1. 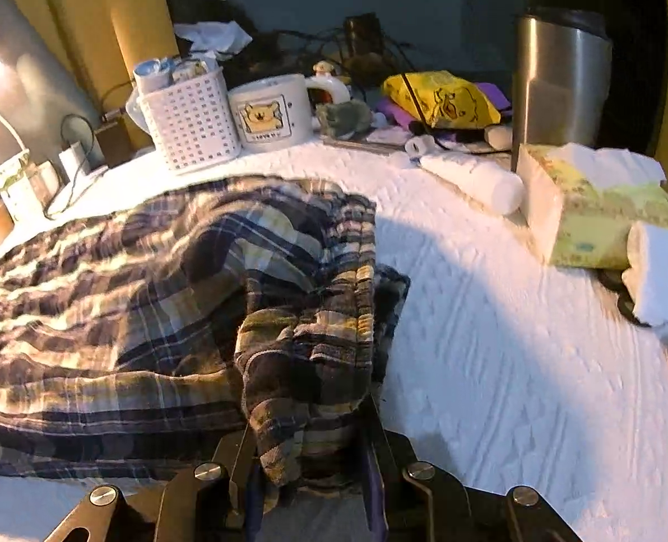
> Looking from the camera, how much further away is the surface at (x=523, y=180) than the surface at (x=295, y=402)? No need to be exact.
Roughly 5 inches farther from the camera.
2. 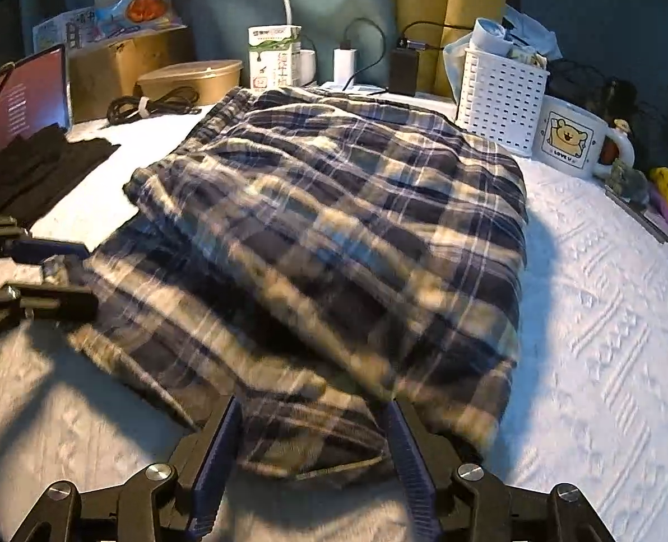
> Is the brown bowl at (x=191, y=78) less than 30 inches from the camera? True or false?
true
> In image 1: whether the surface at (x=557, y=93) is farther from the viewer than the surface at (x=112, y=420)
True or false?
true
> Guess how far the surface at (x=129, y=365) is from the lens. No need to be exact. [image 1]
That's 5 inches.
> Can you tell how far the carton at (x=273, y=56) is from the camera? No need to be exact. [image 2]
It's 16 inches away.
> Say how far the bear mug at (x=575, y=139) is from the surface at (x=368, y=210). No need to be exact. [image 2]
My estimate is 13 inches.
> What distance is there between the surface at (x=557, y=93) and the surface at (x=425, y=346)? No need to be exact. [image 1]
It comes to 9 inches.
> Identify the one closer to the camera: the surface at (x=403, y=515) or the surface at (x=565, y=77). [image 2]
The surface at (x=403, y=515) sits closer.
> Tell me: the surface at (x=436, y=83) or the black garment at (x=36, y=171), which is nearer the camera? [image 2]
The black garment at (x=36, y=171) is nearer.
